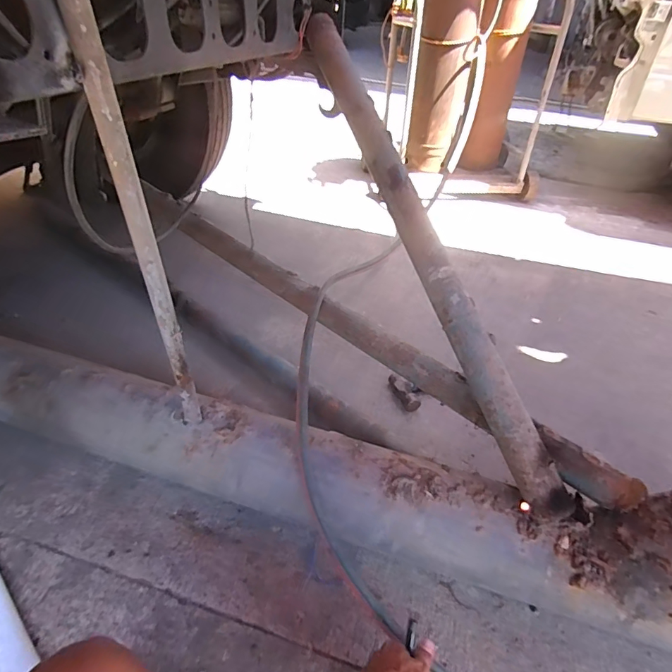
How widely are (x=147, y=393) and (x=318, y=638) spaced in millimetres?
501

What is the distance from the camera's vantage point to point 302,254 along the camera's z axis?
1529 mm

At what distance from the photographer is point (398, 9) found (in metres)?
1.770

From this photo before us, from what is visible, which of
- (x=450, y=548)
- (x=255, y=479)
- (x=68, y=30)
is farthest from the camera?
(x=255, y=479)

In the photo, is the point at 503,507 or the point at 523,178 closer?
the point at 503,507

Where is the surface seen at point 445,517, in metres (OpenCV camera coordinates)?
(0.163, 0.271, 0.636)

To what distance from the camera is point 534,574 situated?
1.998 ft

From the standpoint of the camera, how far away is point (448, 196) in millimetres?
1928

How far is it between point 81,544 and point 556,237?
193.8cm

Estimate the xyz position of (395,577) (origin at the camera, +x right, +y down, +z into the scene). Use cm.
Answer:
(9.9, 40.0, 71.0)

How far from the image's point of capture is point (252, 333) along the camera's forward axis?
1.193 m

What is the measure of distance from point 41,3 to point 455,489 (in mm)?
741

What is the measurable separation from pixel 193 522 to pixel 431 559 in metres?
0.424

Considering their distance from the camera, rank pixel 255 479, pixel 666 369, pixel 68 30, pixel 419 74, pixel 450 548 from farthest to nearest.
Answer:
pixel 419 74
pixel 666 369
pixel 255 479
pixel 450 548
pixel 68 30

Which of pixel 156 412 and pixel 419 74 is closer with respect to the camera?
pixel 156 412

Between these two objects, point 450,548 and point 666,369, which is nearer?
point 450,548

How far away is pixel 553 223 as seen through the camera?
184.0 centimetres

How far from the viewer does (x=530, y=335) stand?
1220mm

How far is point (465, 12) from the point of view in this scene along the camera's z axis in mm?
1591

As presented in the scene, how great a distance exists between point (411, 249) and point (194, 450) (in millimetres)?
504

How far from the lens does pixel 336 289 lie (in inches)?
52.65

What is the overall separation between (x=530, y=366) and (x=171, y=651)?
0.981m

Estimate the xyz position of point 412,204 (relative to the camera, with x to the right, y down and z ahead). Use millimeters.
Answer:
(130, -224, 712)
